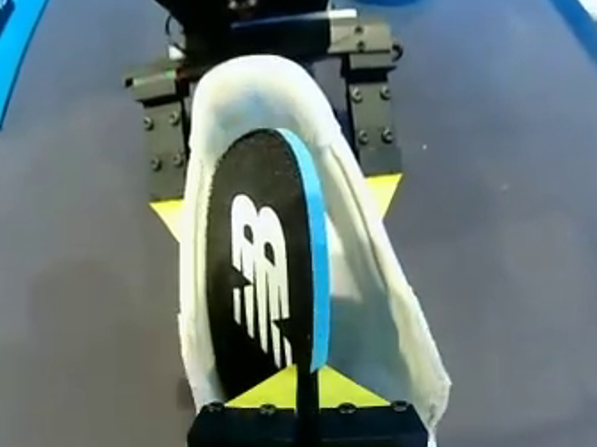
(1) Need depth of the point at column 107, row 250 from the camera. Report lengths in inches.
Solution: 8.5 in
(2) what depth is the point at column 343, row 426 at
Report lengths in inches.
Solution: 3.1 in
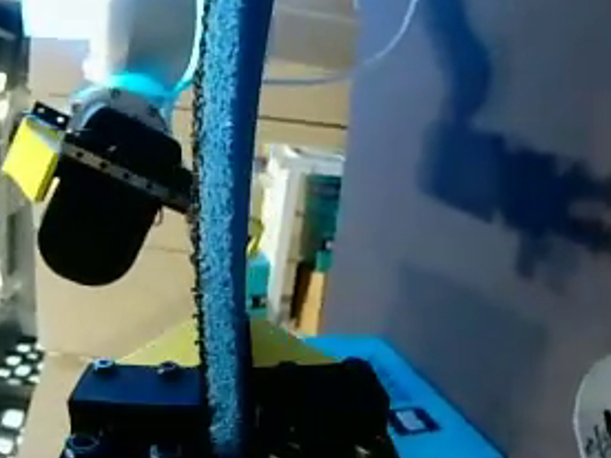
(3) Need depth of the point at column 43, row 293 from the camera. Report lengths in inches.
Solution: 92.9 in
(4) what depth is the point at column 452, row 335 at
Report lengths in inches.
Solution: 22.5 in
